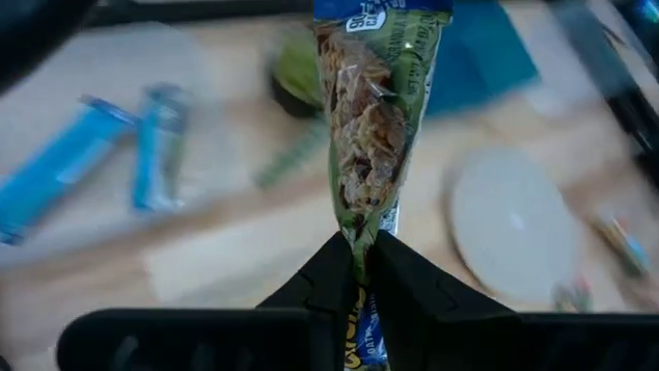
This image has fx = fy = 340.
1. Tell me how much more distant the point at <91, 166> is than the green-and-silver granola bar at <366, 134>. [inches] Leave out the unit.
8.2
